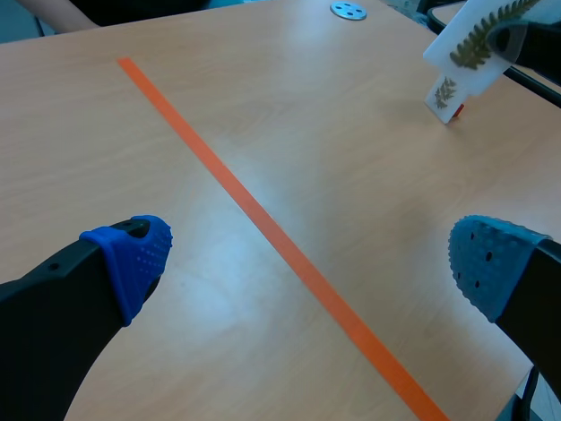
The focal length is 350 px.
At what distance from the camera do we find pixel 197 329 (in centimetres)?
28.3

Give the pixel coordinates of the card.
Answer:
[477,49]

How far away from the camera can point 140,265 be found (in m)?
0.097

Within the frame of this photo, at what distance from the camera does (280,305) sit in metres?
0.305

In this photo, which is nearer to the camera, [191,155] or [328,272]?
[328,272]

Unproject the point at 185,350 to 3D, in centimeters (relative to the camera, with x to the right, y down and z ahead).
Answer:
(-7.4, 10.9, 27.2)

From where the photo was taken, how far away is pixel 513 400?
0.958 ft

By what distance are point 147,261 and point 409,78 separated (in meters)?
0.563

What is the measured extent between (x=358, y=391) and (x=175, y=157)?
291 millimetres

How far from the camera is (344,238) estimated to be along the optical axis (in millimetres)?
357

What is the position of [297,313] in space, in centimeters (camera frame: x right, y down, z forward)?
(1.5, 8.9, 30.4)

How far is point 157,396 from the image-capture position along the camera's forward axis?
0.251m

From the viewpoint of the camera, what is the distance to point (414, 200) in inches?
15.85

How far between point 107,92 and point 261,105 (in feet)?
0.621

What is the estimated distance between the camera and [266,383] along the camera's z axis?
10.50 inches

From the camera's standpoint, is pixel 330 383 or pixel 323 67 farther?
pixel 323 67

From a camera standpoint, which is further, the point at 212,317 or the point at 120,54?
the point at 120,54

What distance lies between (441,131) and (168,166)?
0.365 meters
